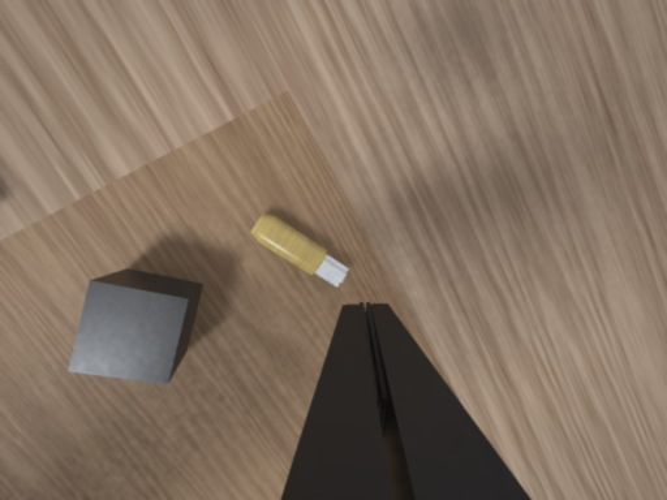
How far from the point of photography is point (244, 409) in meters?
0.179

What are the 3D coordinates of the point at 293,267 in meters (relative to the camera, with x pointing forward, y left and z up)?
(0.179, 0.022, -0.010)

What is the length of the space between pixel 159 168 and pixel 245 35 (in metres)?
0.080

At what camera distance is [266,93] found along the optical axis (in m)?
0.170

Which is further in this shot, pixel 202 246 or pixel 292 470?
pixel 202 246

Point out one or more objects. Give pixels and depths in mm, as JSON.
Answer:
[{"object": "plug", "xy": [297, 249], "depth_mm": 166}, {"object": "cube", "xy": [136, 326], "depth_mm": 130}]

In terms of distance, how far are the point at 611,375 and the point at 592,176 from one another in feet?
0.469

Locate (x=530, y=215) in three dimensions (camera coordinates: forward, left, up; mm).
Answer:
(210, -127, 22)

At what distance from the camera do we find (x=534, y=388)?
22.1cm

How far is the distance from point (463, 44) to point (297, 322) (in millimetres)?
187

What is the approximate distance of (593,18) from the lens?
0.210m

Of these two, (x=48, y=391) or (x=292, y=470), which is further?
(x=48, y=391)

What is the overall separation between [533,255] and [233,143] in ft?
0.642

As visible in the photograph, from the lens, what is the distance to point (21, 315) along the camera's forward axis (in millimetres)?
153

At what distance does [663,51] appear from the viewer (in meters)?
0.224

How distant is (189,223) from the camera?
0.544 ft

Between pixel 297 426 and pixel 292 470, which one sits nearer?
pixel 292 470

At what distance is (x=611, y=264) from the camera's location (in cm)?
22.8
